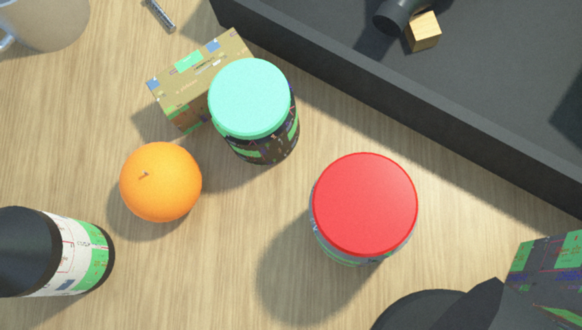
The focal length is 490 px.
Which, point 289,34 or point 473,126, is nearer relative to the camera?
point 473,126

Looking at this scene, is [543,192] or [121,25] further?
[121,25]

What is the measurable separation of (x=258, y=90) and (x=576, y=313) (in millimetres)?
267

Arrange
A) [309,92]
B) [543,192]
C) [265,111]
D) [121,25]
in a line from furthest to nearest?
[121,25] > [309,92] > [543,192] > [265,111]

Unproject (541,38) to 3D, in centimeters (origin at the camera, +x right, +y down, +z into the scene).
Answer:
(24.6, -12.4, 48.4)

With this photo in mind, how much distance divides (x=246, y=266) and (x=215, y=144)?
123 millimetres

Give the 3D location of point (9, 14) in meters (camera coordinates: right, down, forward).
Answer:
(-0.259, -0.139, 0.455)

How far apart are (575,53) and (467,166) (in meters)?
0.156

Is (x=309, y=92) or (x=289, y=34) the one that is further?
(x=309, y=92)

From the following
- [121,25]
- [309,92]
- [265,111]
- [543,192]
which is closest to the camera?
[265,111]

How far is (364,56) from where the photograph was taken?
418 mm

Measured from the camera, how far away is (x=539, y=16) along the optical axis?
1.606 ft

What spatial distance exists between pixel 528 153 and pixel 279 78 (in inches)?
8.04

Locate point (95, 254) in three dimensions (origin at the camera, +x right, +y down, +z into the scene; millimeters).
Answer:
(-171, 78, 431)

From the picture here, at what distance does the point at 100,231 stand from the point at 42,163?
4.08 inches

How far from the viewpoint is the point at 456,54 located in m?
0.487

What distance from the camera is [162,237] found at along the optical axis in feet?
1.549

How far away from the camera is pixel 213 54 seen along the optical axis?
0.448 m

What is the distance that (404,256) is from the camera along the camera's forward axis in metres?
0.450

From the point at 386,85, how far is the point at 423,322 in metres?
0.198

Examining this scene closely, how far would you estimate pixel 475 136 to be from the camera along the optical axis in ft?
1.347

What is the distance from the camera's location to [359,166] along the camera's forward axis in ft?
1.138

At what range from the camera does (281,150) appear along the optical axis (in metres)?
0.446
